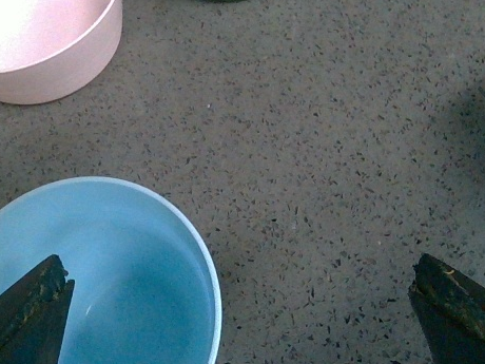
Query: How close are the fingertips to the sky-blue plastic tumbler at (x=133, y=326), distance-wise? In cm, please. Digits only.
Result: 10.3
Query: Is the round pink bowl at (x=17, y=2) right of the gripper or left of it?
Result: left
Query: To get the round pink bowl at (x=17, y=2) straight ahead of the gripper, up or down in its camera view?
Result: up
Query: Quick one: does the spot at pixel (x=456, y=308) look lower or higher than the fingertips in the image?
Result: lower
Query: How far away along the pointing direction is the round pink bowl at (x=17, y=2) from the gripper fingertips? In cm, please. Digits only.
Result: 21.0
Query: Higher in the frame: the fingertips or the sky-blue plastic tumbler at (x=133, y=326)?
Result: the fingertips
